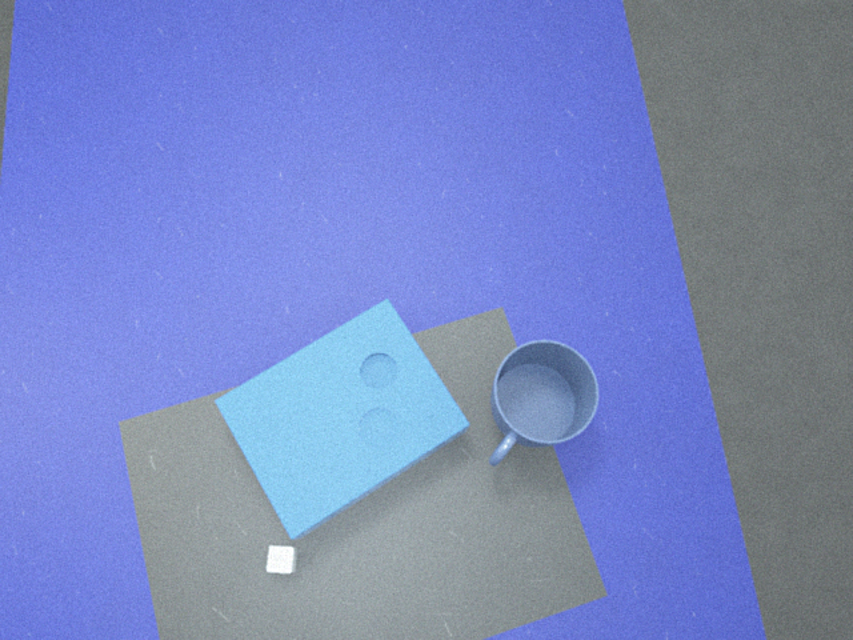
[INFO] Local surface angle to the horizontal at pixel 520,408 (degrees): 0
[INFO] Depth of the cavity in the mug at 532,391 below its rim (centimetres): 7.5
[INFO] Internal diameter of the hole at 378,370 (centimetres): 3.7
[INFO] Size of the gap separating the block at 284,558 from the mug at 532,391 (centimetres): 20.7
